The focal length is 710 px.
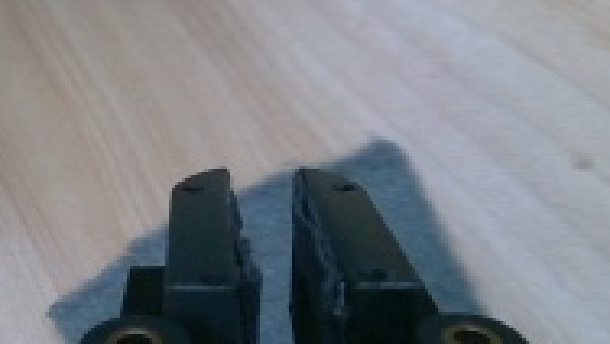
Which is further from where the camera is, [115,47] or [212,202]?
[115,47]

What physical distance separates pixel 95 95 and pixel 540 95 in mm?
115

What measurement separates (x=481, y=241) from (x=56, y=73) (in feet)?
0.395

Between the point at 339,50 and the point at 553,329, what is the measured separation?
86 millimetres

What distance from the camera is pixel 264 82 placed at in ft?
0.619

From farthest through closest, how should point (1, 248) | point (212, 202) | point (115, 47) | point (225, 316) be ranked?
1. point (115, 47)
2. point (1, 248)
3. point (212, 202)
4. point (225, 316)

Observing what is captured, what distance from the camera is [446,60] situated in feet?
0.625

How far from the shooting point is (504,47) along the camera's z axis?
0.630 ft

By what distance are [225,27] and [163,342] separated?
13.9cm

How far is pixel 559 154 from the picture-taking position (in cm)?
18.0

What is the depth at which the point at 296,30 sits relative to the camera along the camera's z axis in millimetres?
195

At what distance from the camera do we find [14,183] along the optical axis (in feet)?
0.584

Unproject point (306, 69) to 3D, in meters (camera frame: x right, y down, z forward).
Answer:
(0.000, -0.027, 0.190)

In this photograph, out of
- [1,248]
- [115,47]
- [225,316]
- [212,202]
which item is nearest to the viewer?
[225,316]

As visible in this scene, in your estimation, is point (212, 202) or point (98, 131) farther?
point (98, 131)

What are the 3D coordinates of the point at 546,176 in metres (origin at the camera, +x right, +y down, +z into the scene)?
(0.057, 0.001, 0.178)

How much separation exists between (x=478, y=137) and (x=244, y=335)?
0.117m

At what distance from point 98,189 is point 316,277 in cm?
10.4

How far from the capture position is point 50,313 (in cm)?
16.5

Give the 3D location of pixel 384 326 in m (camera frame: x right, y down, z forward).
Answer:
(0.008, 0.017, 0.078)

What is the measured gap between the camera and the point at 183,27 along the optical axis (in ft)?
0.642

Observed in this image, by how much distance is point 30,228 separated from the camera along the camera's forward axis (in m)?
0.173
